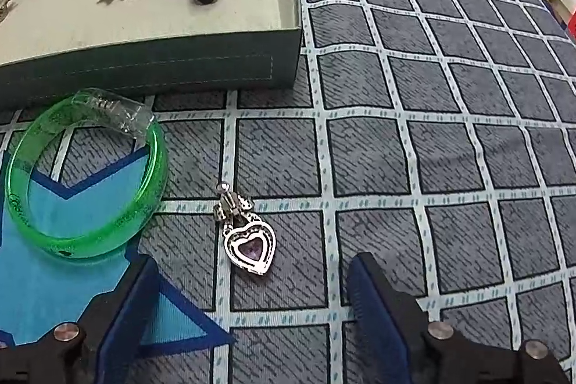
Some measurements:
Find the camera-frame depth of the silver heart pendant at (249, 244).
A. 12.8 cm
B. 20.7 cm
A
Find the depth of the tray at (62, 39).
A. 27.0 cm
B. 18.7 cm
B
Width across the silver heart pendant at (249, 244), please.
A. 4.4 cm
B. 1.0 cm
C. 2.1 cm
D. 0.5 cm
C
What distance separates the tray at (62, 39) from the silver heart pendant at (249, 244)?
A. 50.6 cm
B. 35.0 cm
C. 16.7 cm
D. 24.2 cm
C
